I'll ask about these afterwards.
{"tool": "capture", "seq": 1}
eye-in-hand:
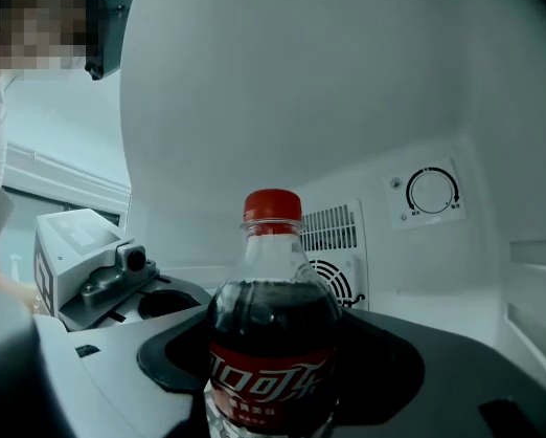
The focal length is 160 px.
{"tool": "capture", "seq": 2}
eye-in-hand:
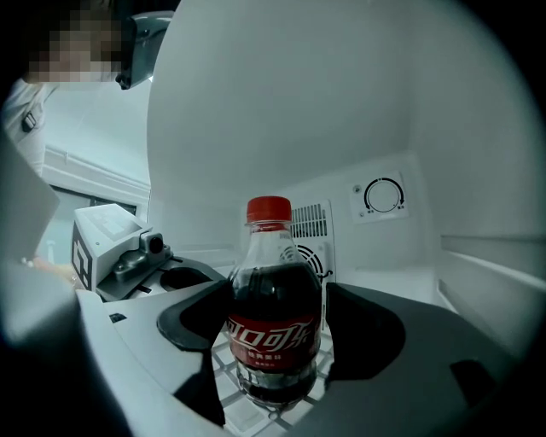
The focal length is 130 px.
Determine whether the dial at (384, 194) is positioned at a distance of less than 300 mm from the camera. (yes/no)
yes
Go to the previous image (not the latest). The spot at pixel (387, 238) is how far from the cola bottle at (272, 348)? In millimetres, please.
128 mm
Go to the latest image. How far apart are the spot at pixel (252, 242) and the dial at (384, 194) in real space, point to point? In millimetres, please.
150 mm
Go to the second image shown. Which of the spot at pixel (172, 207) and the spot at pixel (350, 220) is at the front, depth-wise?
the spot at pixel (350, 220)
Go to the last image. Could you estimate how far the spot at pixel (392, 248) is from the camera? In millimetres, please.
107 mm
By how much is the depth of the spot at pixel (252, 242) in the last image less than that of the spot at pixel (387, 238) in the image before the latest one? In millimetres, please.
24 mm
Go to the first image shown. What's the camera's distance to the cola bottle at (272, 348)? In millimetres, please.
63 mm
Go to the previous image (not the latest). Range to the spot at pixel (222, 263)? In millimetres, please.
267 mm
